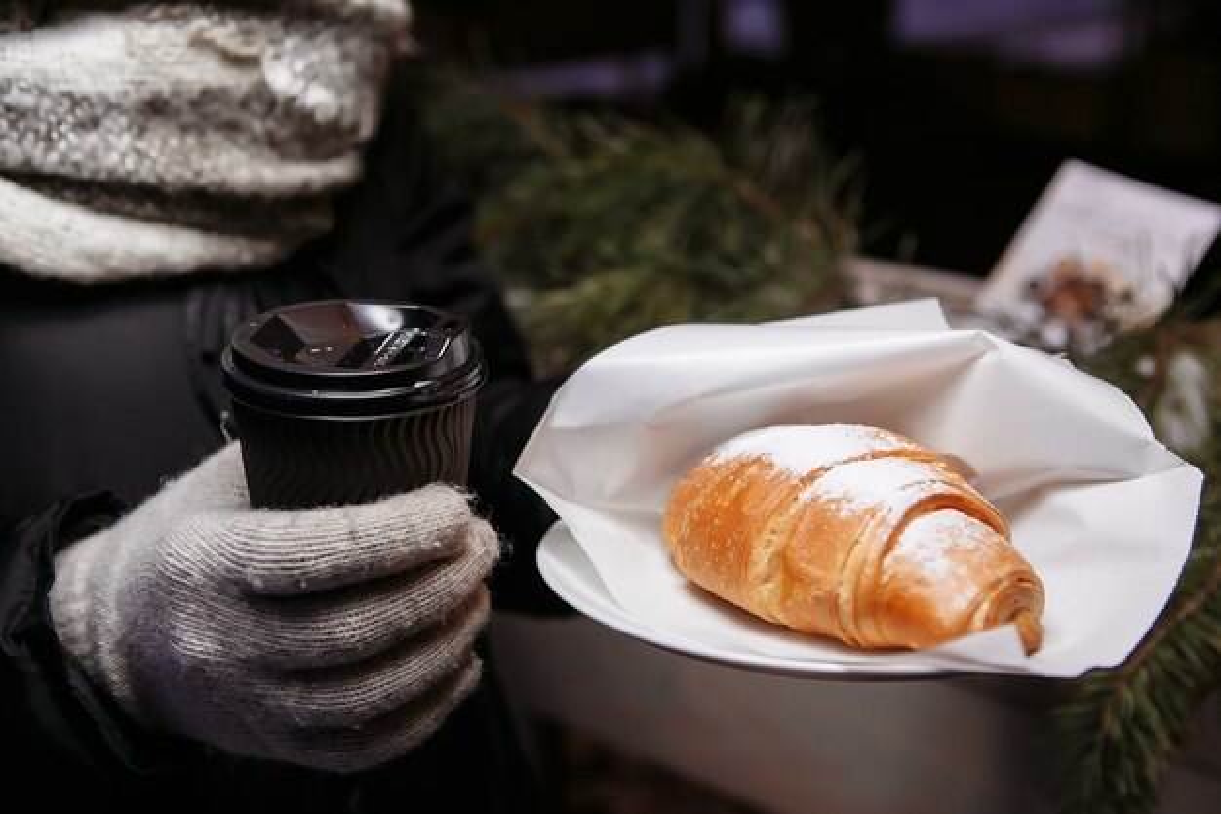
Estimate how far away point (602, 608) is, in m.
0.532
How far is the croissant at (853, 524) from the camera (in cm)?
53.4
